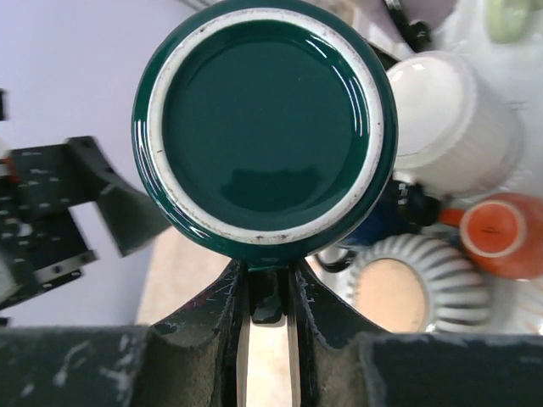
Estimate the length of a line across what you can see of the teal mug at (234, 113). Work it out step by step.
Actual size ≈ 7.9 cm
Opposite edges: (146, 69), (383, 187)
Size in the image = √((383 − 146)² + (187 − 69)²) = 265 px
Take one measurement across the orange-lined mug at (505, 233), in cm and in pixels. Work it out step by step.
Actual size ≈ 6.0 cm
Opposite edges: (494, 195), (520, 278)
Size in the image = √((520 − 494)² + (278 − 195)²) = 87 px
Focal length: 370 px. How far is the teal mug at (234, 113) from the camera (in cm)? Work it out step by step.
Depth = focal length × actual size ÷ size in the image = 370 × 7.9 ÷ 265 = 11.0 cm
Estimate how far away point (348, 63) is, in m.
0.110
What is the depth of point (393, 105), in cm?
11.2
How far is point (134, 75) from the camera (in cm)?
73.6
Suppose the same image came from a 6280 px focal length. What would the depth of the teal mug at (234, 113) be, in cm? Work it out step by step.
Depth = focal length × actual size ÷ size in the image = 6280 × 7.9 ÷ 265 = 187.2 cm
